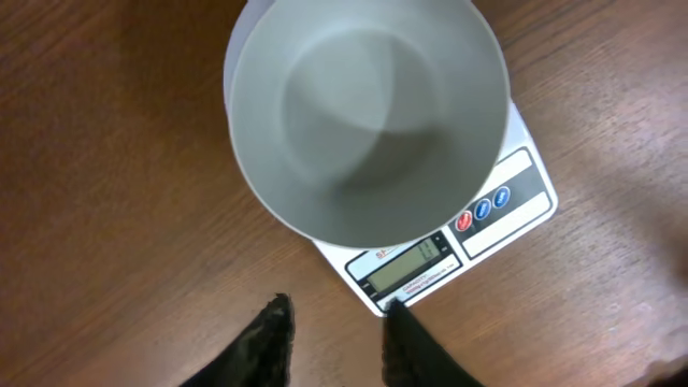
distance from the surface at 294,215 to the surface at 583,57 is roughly 8.6 inches
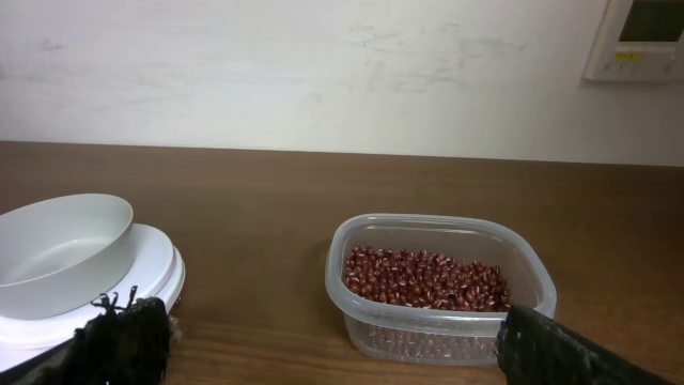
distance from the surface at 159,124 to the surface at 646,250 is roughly 29.3 inches
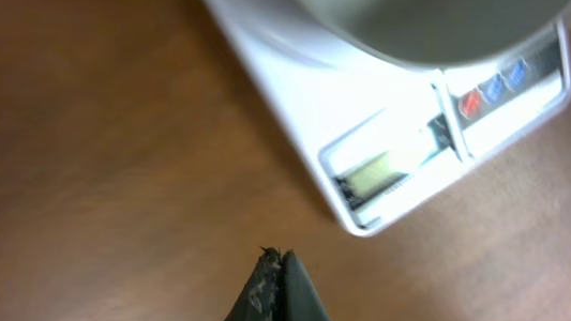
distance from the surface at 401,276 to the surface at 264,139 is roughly 5.1 inches
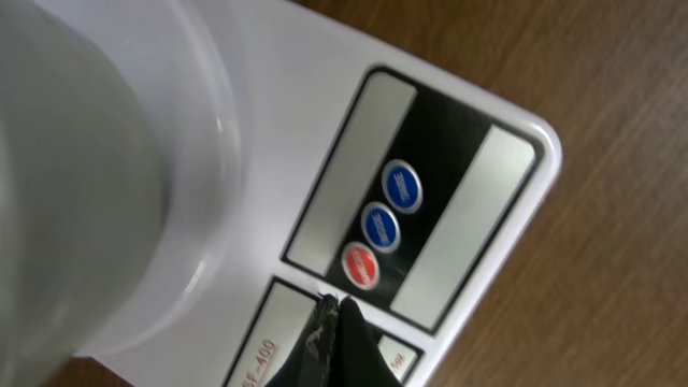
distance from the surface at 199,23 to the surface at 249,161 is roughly 1.6 inches
